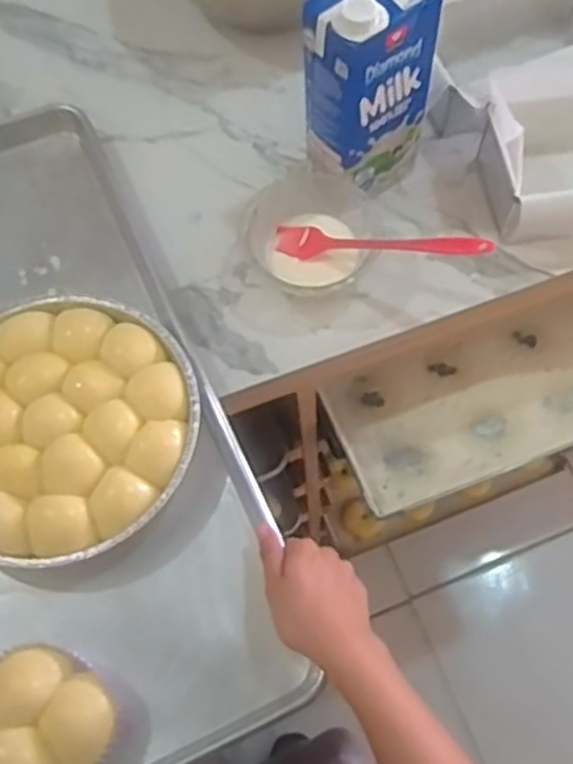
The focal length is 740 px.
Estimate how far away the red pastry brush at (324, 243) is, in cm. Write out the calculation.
Edges: (275, 242), (494, 243)
Actual span parallel to the image plane ≈ 19.0 cm
Span in pixels = √((494 - 275)² + (243 - 242)²) = 219 px
Distance = focal length · actual span / span in pixels = 740 · 19.0 / 219 = 64.2 cm
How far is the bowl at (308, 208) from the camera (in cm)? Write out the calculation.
Edges: (305, 165), (305, 294)
Actual span parallel to the image plane ≈ 11.6 cm
Span in pixels = 294 - 165 = 129 px
Distance = focal length · actual span / span in pixels = 740 · 11.6 / 129 = 66.5 cm
